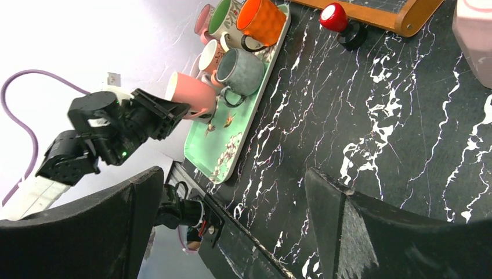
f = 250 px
distance gripper fingertips→the mug at pixel (241, 67)?
[1] 41.0 centimeters
[2] 97.4 centimeters
[3] 63.2 centimeters
1
